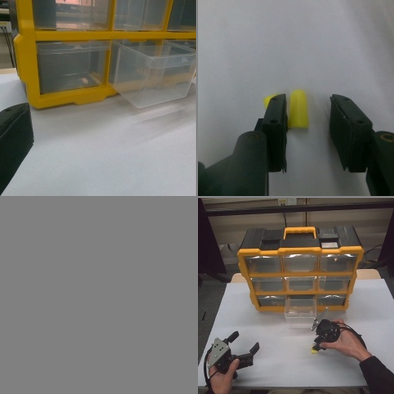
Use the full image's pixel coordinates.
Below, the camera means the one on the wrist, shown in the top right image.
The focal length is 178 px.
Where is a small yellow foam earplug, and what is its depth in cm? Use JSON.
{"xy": [297, 109], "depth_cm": 11.8}
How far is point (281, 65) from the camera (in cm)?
12.8
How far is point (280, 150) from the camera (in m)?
0.074
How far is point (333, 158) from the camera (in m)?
0.114
